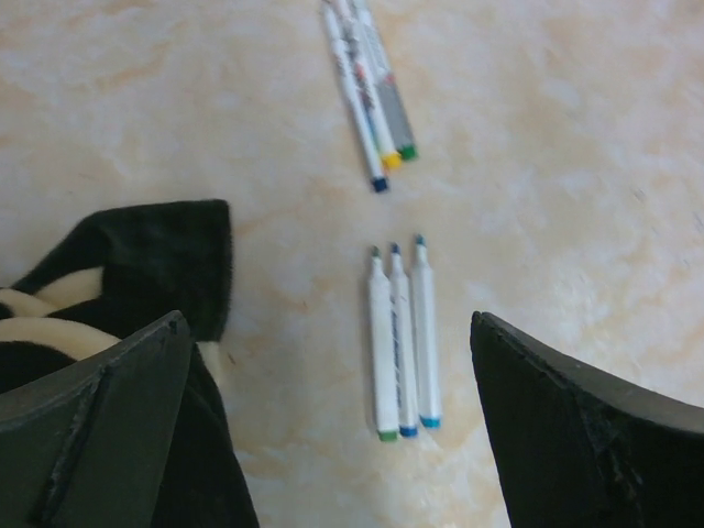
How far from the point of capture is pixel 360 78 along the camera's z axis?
0.294m

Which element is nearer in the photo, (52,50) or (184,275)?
(184,275)

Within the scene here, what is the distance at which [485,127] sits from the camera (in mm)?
298

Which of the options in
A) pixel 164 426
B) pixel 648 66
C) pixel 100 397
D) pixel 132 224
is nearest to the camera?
pixel 100 397

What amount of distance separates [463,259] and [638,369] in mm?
118

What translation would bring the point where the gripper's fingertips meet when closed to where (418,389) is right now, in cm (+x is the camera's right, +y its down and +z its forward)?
(4.5, 5.3, 12.5)

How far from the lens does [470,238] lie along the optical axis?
29.1 cm

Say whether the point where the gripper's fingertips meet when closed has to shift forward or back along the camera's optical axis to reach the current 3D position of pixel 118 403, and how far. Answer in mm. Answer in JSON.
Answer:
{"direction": "back", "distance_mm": 53}

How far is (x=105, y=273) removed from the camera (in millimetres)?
274

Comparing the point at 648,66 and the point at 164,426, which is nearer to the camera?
the point at 164,426

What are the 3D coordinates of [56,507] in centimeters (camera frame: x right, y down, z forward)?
(-4.9, 4.0, 7.5)

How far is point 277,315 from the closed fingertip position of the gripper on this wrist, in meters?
0.145

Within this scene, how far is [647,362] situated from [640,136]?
0.442 ft

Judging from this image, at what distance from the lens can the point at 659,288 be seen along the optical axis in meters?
0.285

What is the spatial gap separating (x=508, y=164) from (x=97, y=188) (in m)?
0.262

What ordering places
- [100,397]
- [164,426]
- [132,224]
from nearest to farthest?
[100,397], [164,426], [132,224]

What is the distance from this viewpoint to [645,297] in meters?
0.284

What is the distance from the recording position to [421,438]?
27.9cm

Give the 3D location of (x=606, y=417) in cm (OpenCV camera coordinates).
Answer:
(4.0, 2.4, 7.7)

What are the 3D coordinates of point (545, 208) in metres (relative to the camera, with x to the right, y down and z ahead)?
(0.116, -0.033, 0.291)

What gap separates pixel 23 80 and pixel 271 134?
17.7cm

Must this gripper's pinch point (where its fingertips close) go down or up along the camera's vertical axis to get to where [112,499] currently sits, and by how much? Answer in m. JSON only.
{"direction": "down", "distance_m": 0.029}

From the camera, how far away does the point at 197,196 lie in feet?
0.977

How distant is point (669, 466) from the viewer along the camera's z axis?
2.48 inches

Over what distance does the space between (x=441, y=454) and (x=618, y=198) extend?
185mm

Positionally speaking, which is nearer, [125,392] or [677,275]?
[125,392]

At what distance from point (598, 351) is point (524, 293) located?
54 millimetres
